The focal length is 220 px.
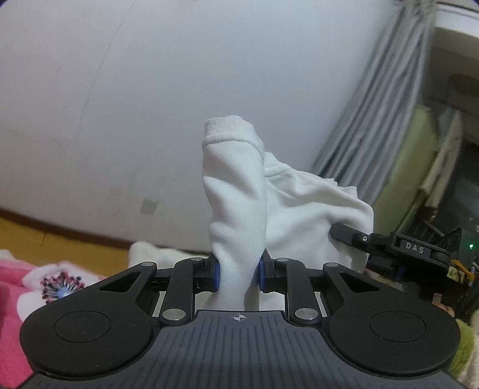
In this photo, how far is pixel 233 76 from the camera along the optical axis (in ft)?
3.100

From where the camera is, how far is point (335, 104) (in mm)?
1199

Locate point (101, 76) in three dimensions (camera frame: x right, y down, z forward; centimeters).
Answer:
(-57.9, -51.3, 70.5)

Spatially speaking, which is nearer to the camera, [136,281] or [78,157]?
[136,281]

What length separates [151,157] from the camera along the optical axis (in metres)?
0.999

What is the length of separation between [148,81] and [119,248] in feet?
2.900

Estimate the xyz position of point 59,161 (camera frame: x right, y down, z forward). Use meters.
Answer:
(-0.832, -0.169, 0.785)

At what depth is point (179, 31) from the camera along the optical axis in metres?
0.746

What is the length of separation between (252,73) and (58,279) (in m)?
1.089

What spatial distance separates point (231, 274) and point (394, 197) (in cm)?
172.1

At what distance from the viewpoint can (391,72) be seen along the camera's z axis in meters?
0.894

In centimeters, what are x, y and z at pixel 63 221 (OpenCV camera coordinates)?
(-93.4, 12.2, 92.1)

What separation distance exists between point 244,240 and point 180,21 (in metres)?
1.016

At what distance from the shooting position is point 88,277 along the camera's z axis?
38.8cm

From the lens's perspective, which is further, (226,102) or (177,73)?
(226,102)

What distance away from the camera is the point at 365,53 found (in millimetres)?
1032

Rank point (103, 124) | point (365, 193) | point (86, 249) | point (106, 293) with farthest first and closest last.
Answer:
1. point (365, 193)
2. point (86, 249)
3. point (103, 124)
4. point (106, 293)

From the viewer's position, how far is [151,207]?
3.711 ft

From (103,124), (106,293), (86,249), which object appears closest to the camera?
(106,293)

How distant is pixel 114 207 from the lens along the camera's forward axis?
1.031 metres

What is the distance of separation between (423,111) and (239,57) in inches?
48.32

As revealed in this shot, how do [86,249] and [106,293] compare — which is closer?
[106,293]

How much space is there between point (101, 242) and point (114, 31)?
1059 millimetres
